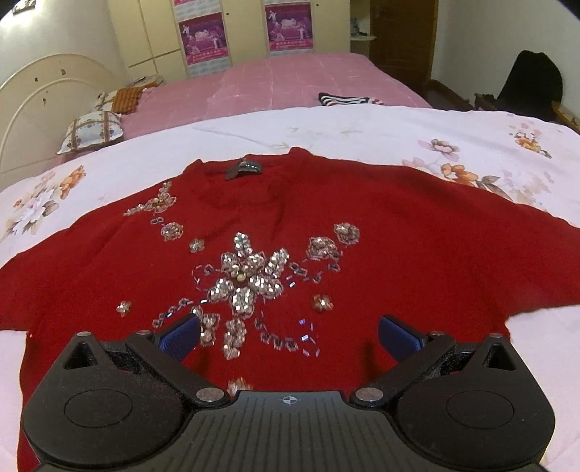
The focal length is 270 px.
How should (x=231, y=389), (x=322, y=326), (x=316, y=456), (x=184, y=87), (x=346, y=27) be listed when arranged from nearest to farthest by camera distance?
1. (x=316, y=456)
2. (x=231, y=389)
3. (x=322, y=326)
4. (x=184, y=87)
5. (x=346, y=27)

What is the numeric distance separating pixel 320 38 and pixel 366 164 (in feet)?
7.784

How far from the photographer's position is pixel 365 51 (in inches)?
86.08

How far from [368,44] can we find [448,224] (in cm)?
293.1

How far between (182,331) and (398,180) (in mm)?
241

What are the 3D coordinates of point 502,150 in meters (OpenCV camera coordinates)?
(0.336, -0.157, 0.303)

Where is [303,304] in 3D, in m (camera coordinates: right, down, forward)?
(0.010, 0.038, 0.186)

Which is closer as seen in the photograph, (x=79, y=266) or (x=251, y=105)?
(x=79, y=266)

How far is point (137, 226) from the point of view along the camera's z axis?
253mm

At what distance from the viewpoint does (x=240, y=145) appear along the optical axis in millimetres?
339

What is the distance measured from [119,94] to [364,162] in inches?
74.38

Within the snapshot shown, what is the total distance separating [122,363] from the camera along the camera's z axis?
0.080 meters

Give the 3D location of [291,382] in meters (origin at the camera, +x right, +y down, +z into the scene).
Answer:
(0.002, 0.081, 0.152)

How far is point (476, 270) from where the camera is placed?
186 mm

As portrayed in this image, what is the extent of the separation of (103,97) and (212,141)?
1.829 meters

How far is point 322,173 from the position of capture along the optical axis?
260mm

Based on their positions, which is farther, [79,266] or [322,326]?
[79,266]

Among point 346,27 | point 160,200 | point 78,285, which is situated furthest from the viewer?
point 346,27

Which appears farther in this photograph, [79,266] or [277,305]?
[79,266]

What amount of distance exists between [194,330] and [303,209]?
150 millimetres

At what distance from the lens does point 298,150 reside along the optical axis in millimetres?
280

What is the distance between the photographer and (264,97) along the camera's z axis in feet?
3.293

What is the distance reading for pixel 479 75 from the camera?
1.749 m
